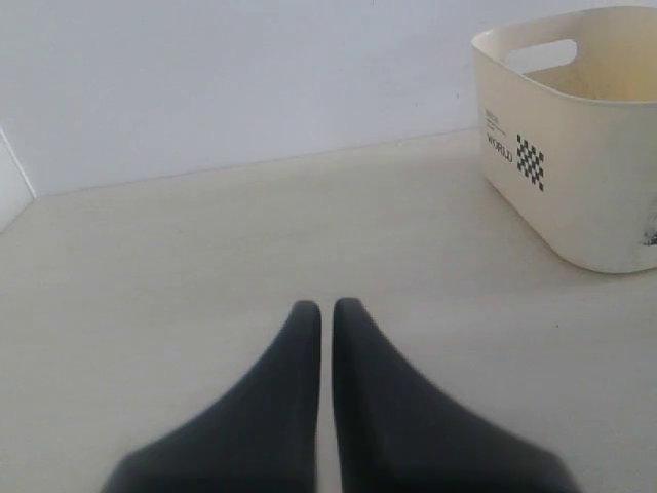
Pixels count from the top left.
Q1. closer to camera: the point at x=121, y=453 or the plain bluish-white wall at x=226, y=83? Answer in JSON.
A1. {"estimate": "point at x=121, y=453"}

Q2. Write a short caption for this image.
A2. A gripper faces a nearly bare surface with a cream basket at the right.

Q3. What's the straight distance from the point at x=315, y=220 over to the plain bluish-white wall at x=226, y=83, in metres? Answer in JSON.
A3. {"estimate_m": 0.23}

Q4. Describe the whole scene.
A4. A pale, mostly empty surface stretches back to a plain bluish-white wall. A cream basket with a cut-out handle and a dark checkered print stands at the upper right, partly out of view. Two dark gripper fingers point into the scene from the bottom, close together.

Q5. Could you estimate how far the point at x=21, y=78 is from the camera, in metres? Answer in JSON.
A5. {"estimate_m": 0.65}

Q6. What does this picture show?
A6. A cream-colored basket sits on a pale surface near a plain wall, with dark gripper fingers reaching in from the bottom.

